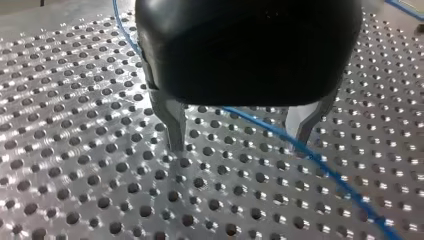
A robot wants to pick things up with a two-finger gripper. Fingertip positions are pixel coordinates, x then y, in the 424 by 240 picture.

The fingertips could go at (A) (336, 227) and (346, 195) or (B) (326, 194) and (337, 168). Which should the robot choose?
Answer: B

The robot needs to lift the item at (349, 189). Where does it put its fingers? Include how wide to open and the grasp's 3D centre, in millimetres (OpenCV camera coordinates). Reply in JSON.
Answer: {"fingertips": [[315, 206], [347, 159]], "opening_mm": 50, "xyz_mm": [82, 37, 215]}

